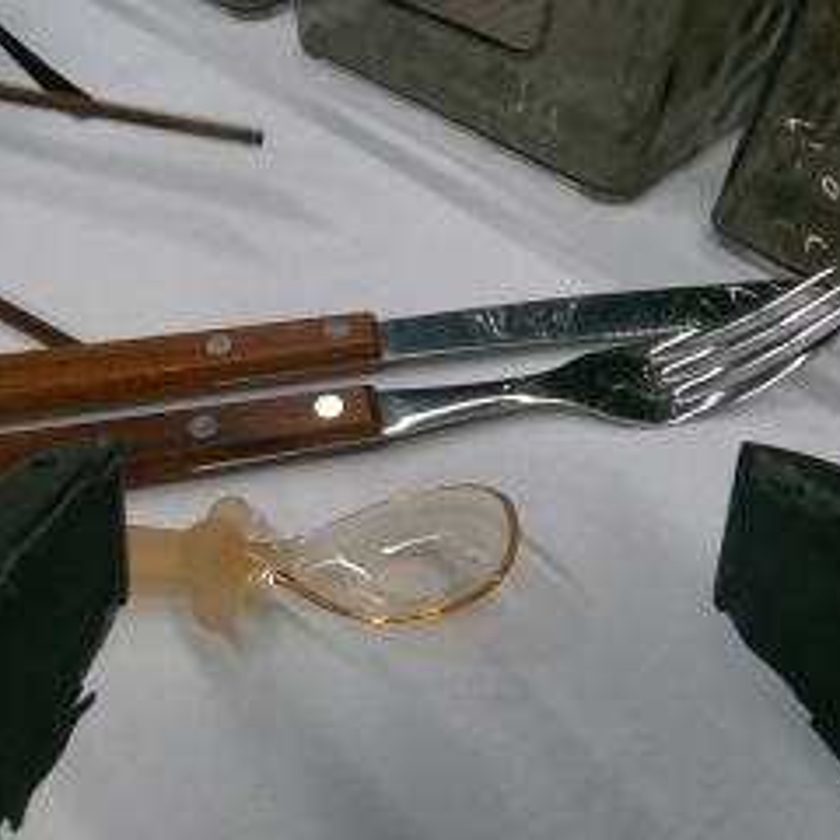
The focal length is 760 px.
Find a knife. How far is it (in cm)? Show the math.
Location: (306, 351)
Endpoints: (367, 313), (374, 372)
Size in pixels = √((374 − 367)² + (372 − 313)²) = 59 px
Physical size ≈ 1.4 cm
Depth = focal length × physical size ÷ size in pixels = 760 × 1.4 ÷ 59 = 18.0 cm
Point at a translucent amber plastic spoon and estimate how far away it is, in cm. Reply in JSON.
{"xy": [306, 547], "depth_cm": 14.4}
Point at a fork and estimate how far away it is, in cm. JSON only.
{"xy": [393, 411], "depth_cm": 16.2}
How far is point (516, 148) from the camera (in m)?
0.228
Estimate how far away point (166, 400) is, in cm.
17.3
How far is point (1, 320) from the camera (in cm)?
19.7
